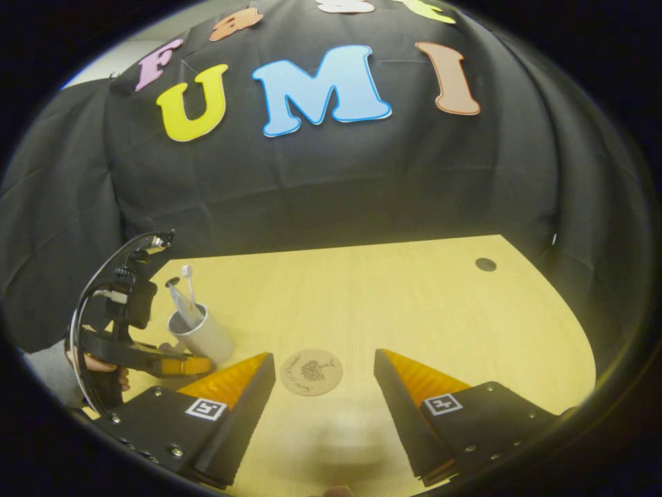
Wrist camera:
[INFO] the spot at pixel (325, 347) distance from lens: 13 in.
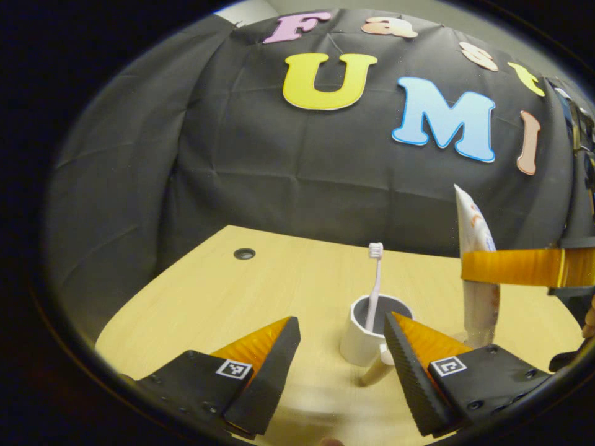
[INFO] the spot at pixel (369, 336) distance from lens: 6 in.
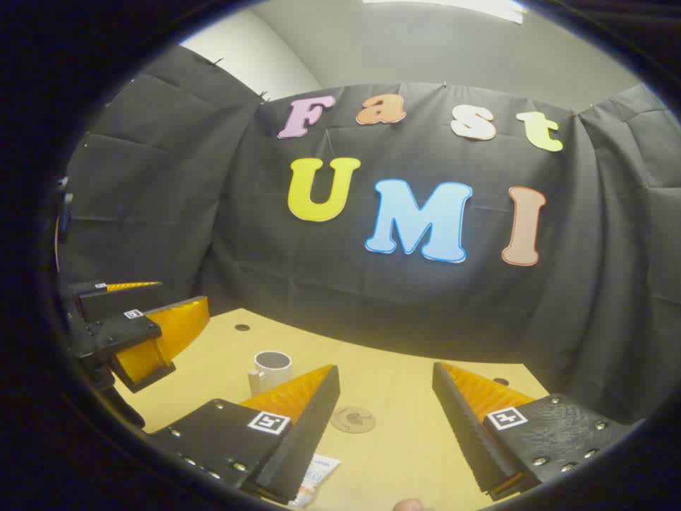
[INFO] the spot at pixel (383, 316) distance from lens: 31 in.
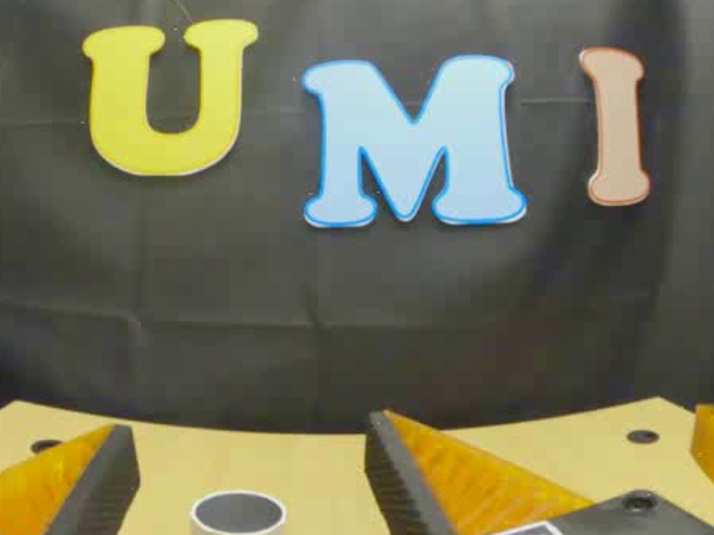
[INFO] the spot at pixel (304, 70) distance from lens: 28 in.
